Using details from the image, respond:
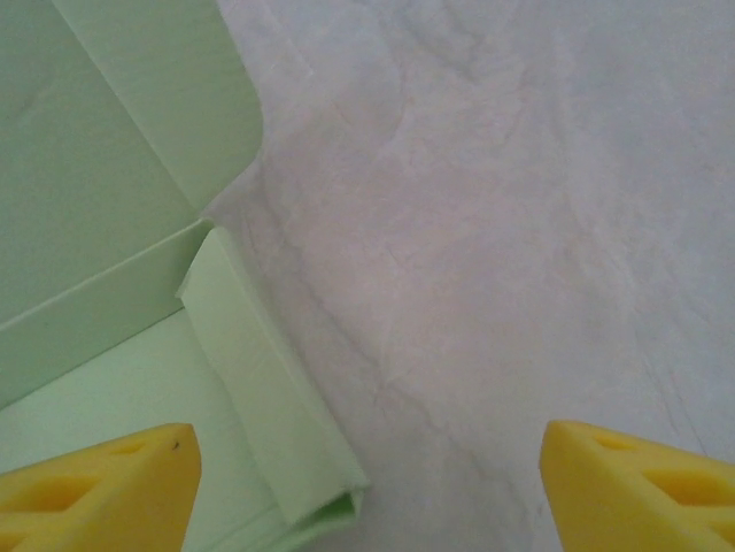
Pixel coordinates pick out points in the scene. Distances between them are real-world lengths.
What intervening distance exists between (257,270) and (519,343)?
0.375ft

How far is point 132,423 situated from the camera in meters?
0.176

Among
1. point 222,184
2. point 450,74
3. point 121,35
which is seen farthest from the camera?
point 450,74

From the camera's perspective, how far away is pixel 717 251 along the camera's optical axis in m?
0.191

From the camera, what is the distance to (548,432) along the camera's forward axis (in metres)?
0.092

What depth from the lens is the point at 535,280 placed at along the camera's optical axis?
190 mm

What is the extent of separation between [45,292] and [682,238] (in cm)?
24.9

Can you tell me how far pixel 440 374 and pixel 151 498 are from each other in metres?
0.122

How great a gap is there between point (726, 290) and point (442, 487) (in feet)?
0.465

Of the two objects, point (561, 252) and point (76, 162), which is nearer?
point (76, 162)

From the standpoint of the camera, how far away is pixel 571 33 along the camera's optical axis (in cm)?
24.1

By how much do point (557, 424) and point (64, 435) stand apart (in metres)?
0.182

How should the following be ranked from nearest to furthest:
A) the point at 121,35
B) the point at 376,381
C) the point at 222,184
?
1. the point at 121,35
2. the point at 222,184
3. the point at 376,381

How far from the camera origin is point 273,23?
0.255 m

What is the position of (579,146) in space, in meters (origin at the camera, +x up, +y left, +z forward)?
(0.062, -0.104, 0.214)

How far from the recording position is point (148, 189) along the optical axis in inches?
5.76

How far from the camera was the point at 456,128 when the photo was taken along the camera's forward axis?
221mm

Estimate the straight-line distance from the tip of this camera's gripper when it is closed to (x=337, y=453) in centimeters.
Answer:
4.4

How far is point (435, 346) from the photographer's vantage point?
182 mm

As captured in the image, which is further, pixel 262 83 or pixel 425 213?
pixel 262 83

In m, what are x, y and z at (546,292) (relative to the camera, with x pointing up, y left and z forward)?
(-0.006, -0.077, 0.188)

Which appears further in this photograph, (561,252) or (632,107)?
(632,107)

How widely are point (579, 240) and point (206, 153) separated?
0.510 feet

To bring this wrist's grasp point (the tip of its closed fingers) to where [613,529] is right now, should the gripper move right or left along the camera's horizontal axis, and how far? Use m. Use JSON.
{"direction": "right", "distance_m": 0.037}

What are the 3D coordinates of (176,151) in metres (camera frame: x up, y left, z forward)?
(0.040, 0.059, 0.142)

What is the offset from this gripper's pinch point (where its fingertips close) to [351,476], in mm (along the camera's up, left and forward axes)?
(-22, 4, 35)

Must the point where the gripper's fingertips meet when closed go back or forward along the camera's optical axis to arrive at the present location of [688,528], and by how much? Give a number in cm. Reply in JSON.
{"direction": "back", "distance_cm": 3.7}
